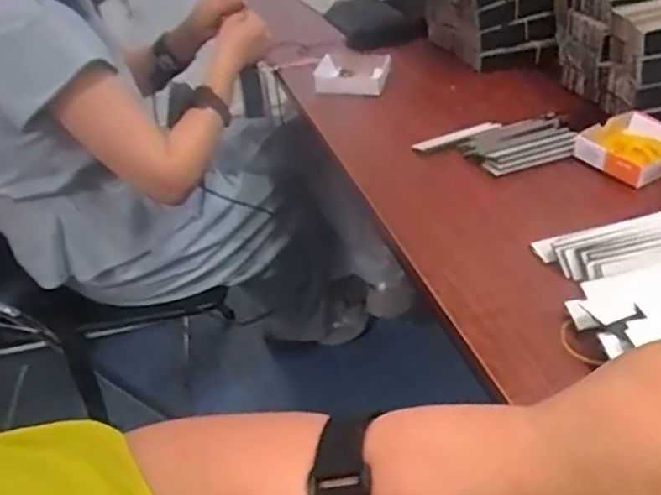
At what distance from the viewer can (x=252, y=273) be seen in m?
1.153

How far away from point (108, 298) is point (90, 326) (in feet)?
0.184

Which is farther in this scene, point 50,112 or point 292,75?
point 292,75

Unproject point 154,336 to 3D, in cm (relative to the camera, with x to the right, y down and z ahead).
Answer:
(-27.9, 14.2, 107.1)

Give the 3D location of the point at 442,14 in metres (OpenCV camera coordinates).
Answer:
(0.185, -0.385, 1.100)

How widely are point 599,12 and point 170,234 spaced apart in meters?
0.687

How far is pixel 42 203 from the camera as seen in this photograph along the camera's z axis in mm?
893

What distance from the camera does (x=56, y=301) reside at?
98.4 cm

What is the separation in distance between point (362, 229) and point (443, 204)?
0.536 m

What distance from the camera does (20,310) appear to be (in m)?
0.954

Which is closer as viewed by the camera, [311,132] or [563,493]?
[563,493]

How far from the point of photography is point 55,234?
93.1cm

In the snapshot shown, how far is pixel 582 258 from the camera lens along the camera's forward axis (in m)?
0.633

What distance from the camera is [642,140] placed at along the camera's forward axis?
2.722ft

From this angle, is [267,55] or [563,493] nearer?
[563,493]

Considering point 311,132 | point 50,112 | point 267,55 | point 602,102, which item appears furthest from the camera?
point 311,132

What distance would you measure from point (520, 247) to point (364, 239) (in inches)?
24.57

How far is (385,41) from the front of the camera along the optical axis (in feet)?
3.912

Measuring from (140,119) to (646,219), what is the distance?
598 millimetres

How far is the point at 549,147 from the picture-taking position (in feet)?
2.712

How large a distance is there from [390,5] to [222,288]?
2.121 feet

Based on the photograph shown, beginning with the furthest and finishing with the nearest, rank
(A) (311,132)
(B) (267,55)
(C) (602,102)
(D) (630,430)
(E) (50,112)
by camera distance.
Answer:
1. (A) (311,132)
2. (B) (267,55)
3. (C) (602,102)
4. (E) (50,112)
5. (D) (630,430)

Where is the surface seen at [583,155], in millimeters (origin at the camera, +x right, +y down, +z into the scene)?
(312, -113, 815)
